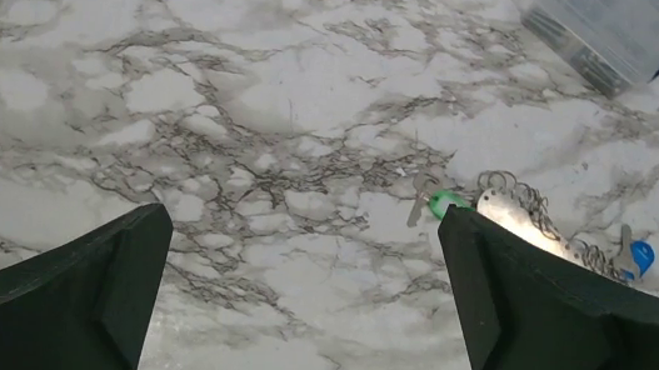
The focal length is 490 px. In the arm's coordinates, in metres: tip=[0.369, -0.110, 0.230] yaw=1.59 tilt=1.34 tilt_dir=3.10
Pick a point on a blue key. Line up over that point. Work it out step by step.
Blue key: at (640, 255)
Going straight down, the gripper lands at: (243, 317)
Offset right in the picture: about 0.340 m
Offset up in the picture: about 0.060 m
Picture right, in the arm's axes = (cos(yaw), sin(yaw)) = (cos(1.59), sin(1.59)) = (-0.019, 1.000)
Picture up, in the arm's axes = (-sin(yaw), cos(yaw)) = (-1.000, -0.019)
Move = offset right * picture right + offset up * picture up = 0.340 * (-0.019, 1.000) + 0.060 * (-1.000, -0.019) = (-0.066, 0.339) m
New position = tip + move = (0.369, -0.110) + (-0.066, 0.339) = (0.303, 0.229) m
Length of the move = sqrt((-0.066)^2 + 0.339^2) = 0.345 m
Lined up to begin with (within 0.02 m)? 0.345 >= 0.02, so no
